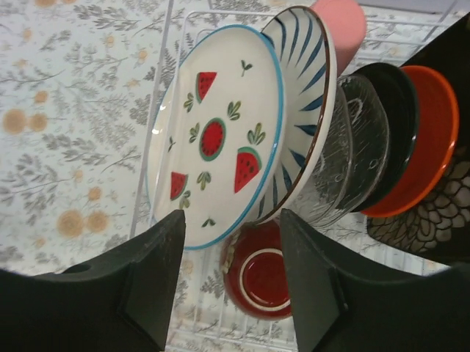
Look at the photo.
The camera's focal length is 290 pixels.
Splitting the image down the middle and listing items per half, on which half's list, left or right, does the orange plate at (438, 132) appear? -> Right.
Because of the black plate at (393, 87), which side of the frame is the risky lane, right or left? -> Right.
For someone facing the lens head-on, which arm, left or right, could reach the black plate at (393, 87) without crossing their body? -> Left.
